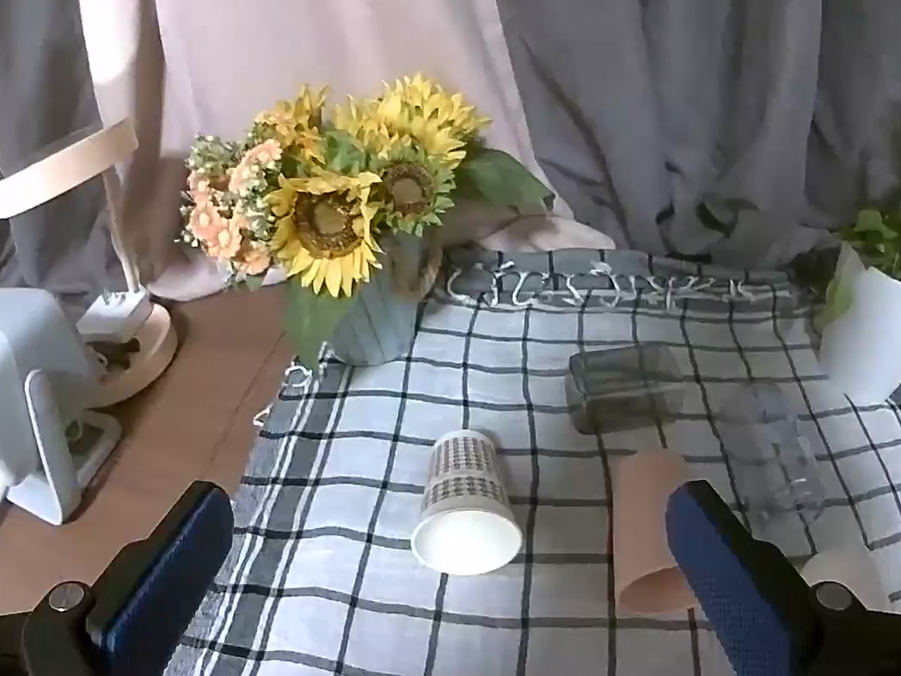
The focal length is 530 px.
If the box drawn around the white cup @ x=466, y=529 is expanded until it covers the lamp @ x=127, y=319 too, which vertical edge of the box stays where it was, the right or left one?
right
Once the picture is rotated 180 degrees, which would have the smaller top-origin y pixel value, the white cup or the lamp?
the white cup
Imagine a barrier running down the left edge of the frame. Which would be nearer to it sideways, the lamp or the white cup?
the lamp
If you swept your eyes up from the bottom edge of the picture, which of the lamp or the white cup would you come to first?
the white cup
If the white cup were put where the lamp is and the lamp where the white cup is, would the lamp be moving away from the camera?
no
